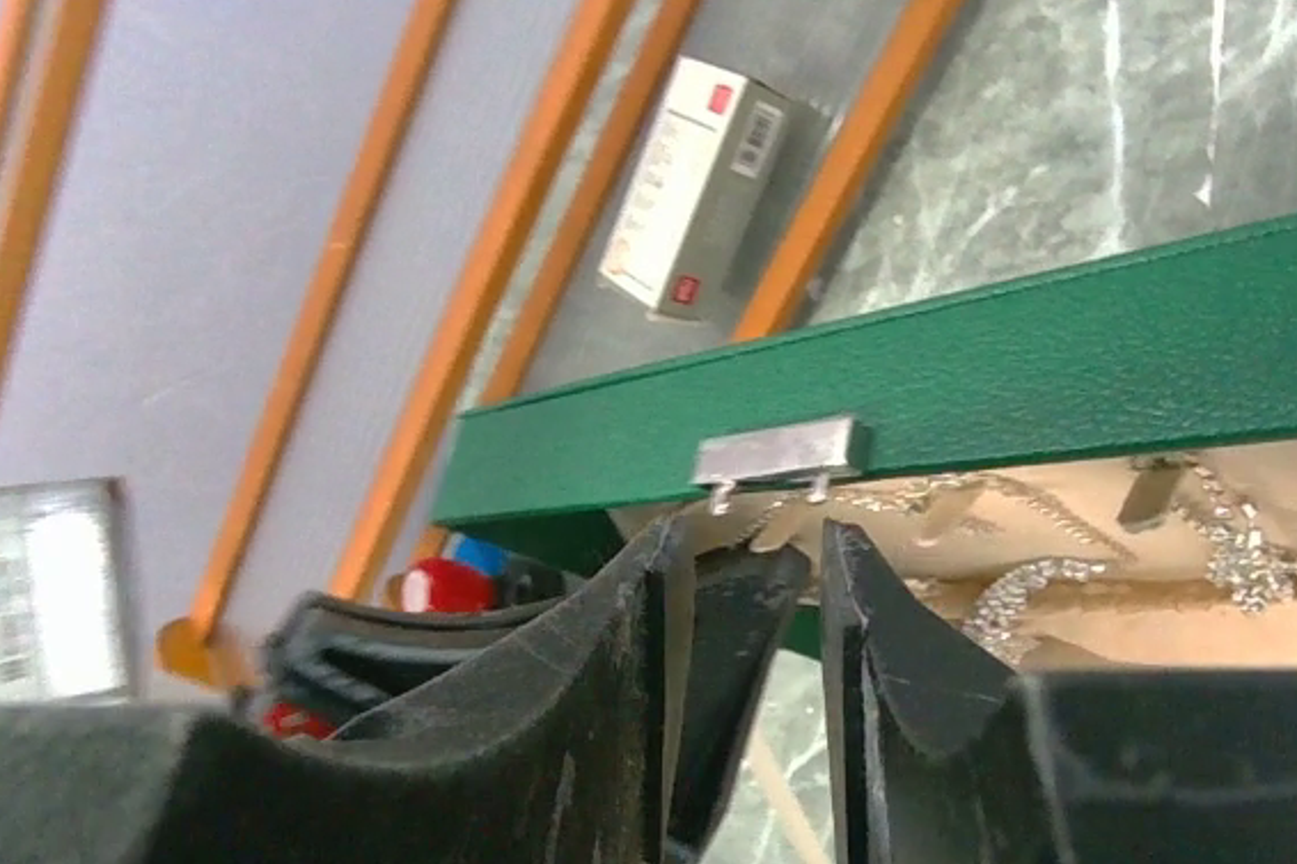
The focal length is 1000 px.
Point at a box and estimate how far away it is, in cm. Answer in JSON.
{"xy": [713, 140], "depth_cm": 44.2}
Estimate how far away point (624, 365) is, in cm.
54.1
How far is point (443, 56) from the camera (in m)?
0.406
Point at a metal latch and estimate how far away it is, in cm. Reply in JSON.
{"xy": [807, 452], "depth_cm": 15.1}
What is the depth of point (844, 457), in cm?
14.5
